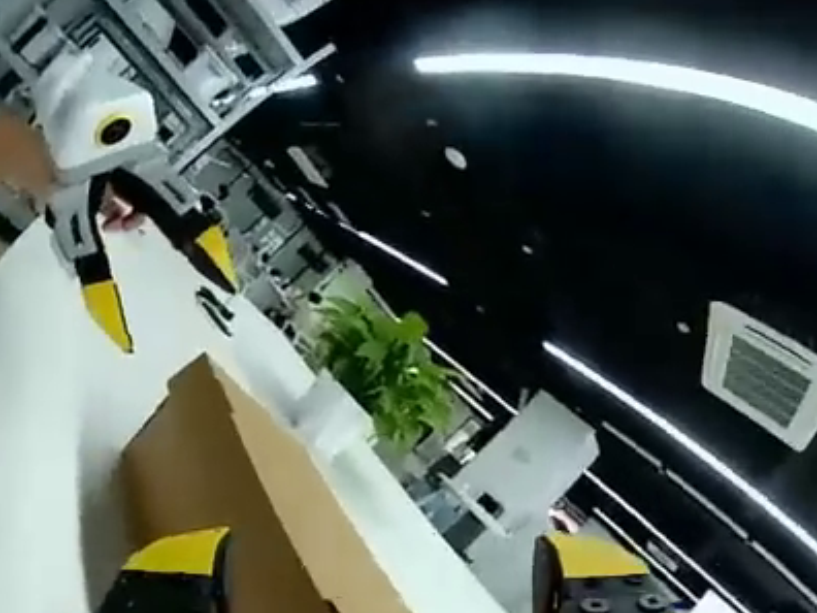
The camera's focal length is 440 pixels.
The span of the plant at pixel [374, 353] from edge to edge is 18.6 cm.
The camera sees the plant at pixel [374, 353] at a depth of 80.1 cm.
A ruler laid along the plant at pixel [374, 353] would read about 34.3 cm.
